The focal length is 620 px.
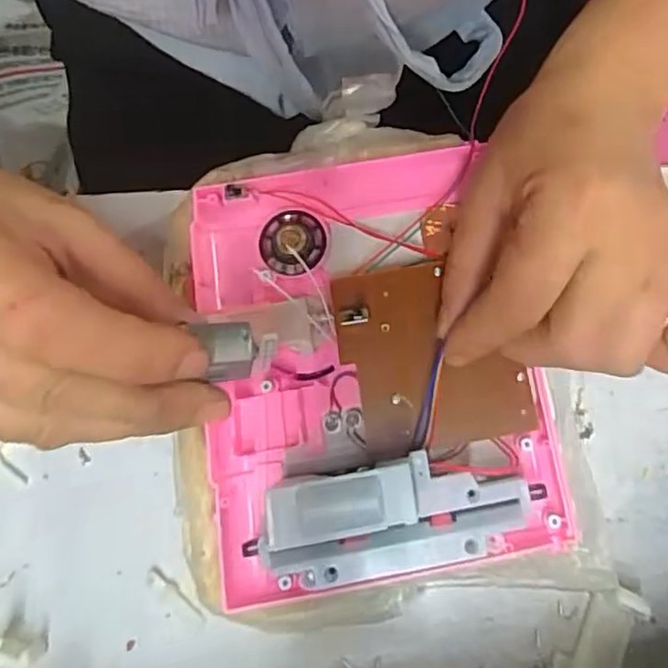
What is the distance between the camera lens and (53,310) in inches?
6.89

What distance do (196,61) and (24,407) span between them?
220 millimetres

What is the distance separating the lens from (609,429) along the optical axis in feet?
0.93

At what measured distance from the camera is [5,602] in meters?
0.30

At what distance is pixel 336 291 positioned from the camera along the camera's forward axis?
0.26 metres

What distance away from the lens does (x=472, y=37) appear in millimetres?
333

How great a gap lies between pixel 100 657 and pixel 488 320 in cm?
21.4

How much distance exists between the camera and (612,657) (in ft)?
0.89

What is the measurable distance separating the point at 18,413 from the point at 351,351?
0.374 ft

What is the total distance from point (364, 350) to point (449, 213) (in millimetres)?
70

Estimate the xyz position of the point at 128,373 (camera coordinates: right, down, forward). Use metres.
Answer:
(-0.055, 0.008, 0.188)

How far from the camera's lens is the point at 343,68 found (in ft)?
1.11

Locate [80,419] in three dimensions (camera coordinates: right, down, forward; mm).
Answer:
(-72, 22, 205)

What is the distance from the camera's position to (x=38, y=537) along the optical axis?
308 mm

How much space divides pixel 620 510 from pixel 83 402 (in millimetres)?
224

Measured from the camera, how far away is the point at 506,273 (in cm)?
19.5

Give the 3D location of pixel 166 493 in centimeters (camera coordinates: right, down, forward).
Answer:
(-6.9, 6.4, 30.4)
